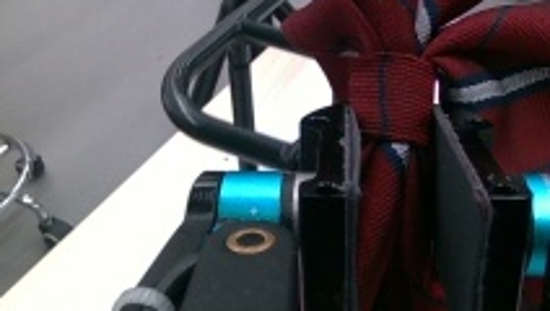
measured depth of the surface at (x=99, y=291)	0.4m
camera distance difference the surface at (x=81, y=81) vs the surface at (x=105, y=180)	0.3m
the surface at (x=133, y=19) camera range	1.9m
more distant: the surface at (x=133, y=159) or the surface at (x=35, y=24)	the surface at (x=35, y=24)
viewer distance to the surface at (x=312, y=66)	0.5m
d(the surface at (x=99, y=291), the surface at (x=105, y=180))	1.0m
